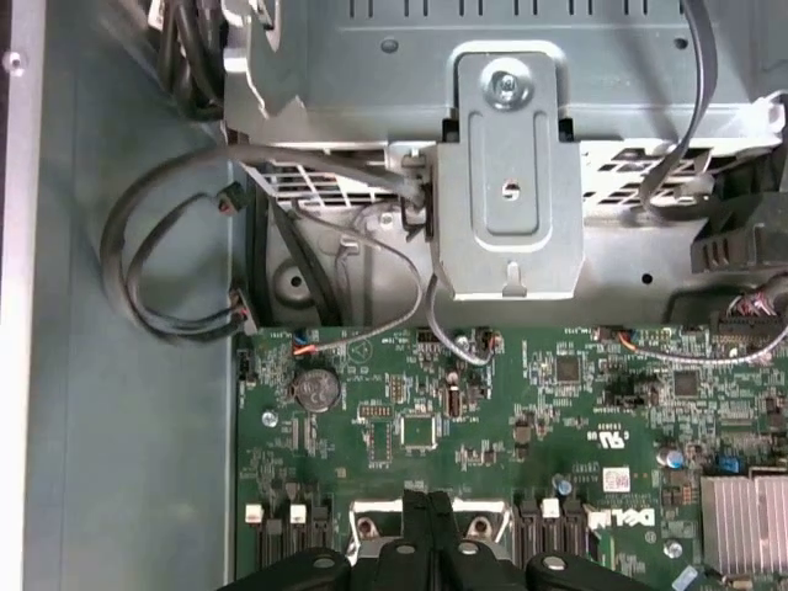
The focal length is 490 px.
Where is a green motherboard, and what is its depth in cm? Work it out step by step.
Pixel: (589, 427)
Edge pixels: (511, 552), (515, 329)
Size in pixels = √((515 − 511)² + (552 − 329)²) = 223 px
Actual size ≈ 10.5 cm
Depth = focal length × actual size ÷ size in pixels = 490 × 10.5 ÷ 223 = 23.1 cm
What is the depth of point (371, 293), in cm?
25.9
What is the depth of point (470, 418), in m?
0.238
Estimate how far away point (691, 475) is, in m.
0.235
